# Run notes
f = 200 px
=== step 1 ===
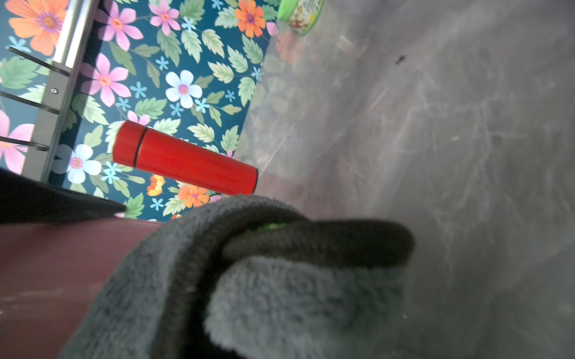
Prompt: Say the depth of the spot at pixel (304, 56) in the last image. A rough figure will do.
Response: 0.35 m

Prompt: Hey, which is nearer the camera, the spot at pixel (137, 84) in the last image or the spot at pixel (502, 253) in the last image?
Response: The spot at pixel (502, 253) in the last image

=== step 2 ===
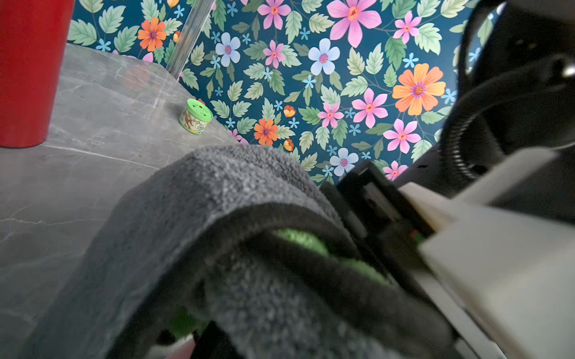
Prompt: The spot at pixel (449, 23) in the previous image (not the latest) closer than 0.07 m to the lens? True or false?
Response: False

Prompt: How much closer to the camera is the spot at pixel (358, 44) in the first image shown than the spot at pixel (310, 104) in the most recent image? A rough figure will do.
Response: 0.40 m

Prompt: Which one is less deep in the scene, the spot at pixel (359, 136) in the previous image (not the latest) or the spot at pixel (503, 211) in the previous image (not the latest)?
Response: The spot at pixel (503, 211) in the previous image (not the latest)

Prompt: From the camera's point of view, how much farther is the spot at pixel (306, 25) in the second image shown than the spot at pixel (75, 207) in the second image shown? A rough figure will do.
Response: 0.33 m

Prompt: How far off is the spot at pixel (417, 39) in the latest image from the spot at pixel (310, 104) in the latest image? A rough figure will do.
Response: 0.30 m

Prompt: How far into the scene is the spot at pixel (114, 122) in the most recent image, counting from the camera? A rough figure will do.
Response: 0.35 m

